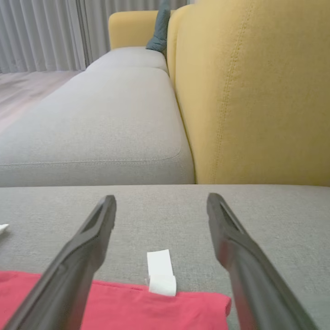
I'd like to know the width of the white tag at 161,277.
Answer:
1.0 in
What is the distance between the camera and the white tag at 161,277?
Answer:
8.9 in
